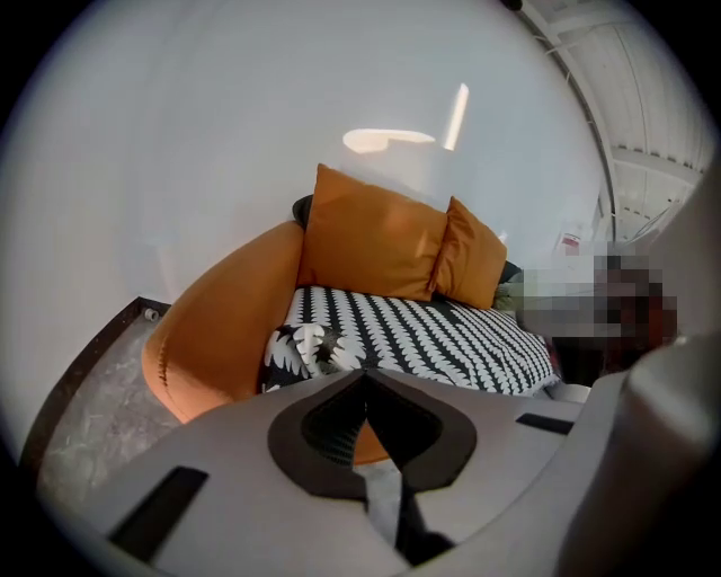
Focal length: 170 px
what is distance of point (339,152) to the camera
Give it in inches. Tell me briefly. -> The distance between the lens and point (339,152) is 21.3 in.
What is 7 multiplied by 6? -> Forty-two
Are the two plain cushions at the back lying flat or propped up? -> They are propped up.
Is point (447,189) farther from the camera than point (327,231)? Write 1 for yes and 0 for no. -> 1
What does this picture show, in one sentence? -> A fisheye view from a gripper shows an orange padded seat with cushions and a black-and-white patterned fabric against a pale wall.
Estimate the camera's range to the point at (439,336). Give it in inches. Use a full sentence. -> The estimated depth of the point at (439,336) from the camera is 17.3 in.
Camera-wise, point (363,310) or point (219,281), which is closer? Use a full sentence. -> Of point (363,310) and point (219,281), the lower depth value goes to point (219,281).
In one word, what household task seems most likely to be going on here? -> Tidying
